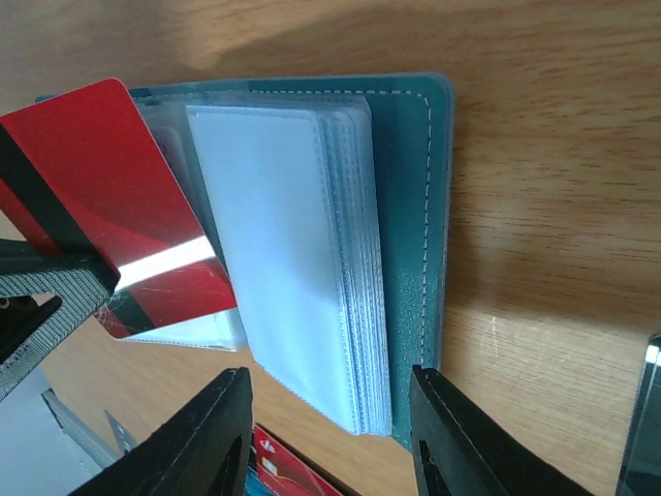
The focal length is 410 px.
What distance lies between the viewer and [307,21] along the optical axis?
0.096 metres

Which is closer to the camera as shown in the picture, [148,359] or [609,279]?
[609,279]

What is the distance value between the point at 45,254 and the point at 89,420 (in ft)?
1.584

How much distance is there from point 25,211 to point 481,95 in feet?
0.438

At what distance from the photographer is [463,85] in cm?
8.2

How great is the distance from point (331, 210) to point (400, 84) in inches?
1.14

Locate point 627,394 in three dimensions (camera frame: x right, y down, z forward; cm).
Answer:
(6.6, 3.3, 8.9)

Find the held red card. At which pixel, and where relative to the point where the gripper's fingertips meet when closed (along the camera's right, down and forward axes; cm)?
[114,196], offset (-6.6, -4.9, 2.9)

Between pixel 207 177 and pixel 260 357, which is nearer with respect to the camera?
pixel 207 177

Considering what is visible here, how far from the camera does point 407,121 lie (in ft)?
0.268

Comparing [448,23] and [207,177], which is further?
[207,177]

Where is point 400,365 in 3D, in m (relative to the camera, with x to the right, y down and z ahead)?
(0.020, 0.033, 0.111)

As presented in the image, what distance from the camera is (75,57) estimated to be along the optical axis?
0.535 feet

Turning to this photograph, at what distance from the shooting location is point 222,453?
78 millimetres

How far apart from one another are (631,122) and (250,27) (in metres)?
0.089

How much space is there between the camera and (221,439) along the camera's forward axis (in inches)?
2.99

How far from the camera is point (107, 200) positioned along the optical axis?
0.125 m

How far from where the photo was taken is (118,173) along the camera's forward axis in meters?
0.121
